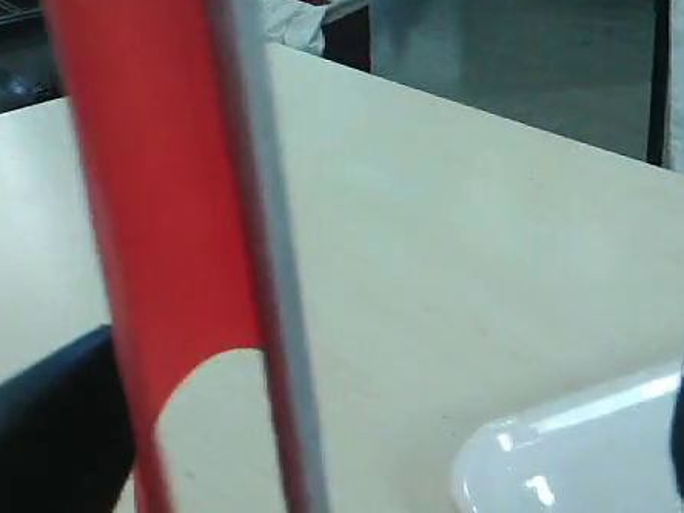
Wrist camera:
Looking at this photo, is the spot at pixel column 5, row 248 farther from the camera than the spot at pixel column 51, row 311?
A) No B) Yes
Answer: B
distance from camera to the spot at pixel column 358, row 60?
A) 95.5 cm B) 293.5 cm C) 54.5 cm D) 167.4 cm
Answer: B
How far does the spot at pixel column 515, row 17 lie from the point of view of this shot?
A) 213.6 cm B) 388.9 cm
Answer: B
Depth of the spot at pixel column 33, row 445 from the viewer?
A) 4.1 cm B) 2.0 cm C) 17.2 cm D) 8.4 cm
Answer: D
